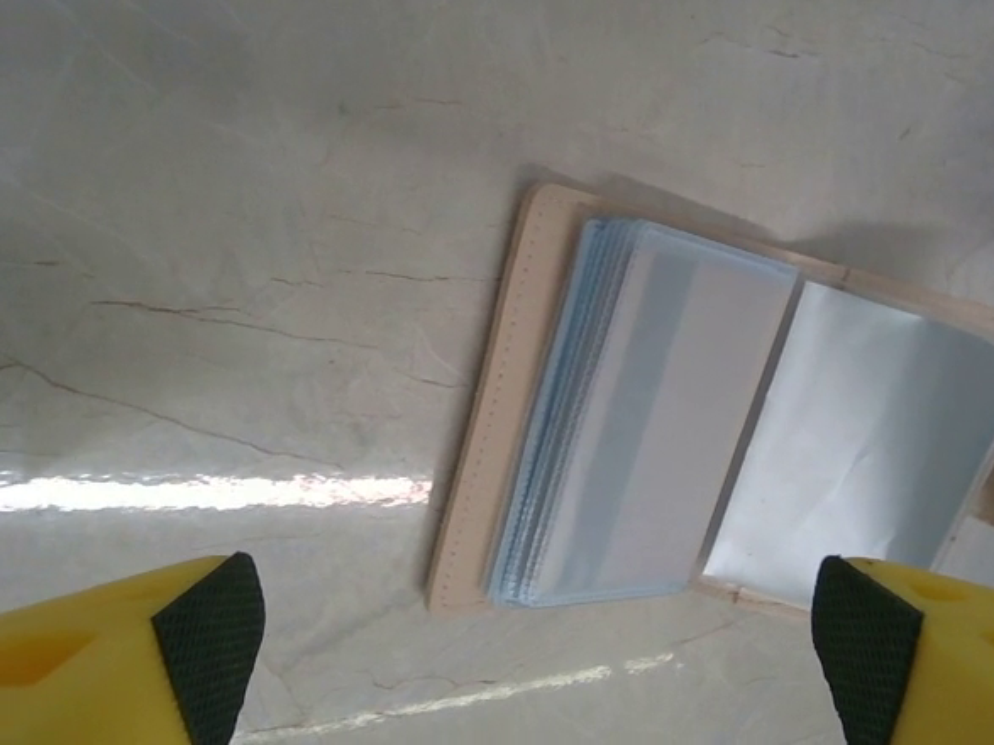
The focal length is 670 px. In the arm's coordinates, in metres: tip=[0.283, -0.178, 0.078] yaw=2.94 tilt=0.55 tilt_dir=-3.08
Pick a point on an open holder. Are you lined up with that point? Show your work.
Open holder: at (745, 441)
Going straight down, the gripper lands at: (391, 429)
Error right in the image ≈ 0.095 m
Error up in the image ≈ -0.022 m
Image right, in the arm's axes = (cos(yaw), sin(yaw)) = (cos(2.94), sin(2.94)) = (-0.980, 0.200)
Image up, in the arm's axes = (-sin(yaw), cos(yaw)) = (-0.200, -0.980)
Move = error right × image right + error up × image up = 0.095 × (-0.980, 0.200) + (-0.022) × (-0.200, -0.980) = (-0.089, 0.041) m
Goal = tip + move = (0.283, -0.178) + (-0.089, 0.041) = (0.194, -0.137) m
Distance to move = √((-0.089)² + 0.041²) = 0.098 m
Lined up (within 0.02 m)? 0.098 ≥ 0.02, so no
